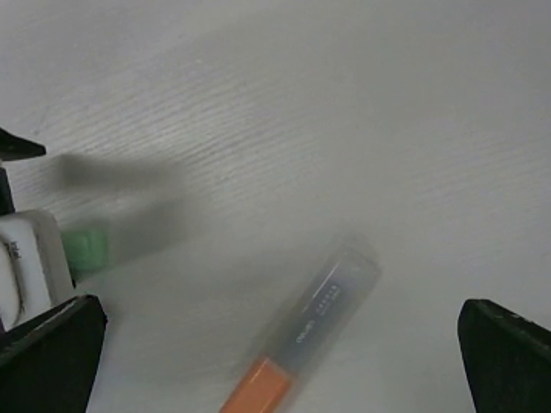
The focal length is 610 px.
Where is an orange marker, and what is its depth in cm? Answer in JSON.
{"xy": [335, 294], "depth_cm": 32.9}
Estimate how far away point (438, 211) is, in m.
0.319
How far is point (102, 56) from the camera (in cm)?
36.3
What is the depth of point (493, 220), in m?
0.312
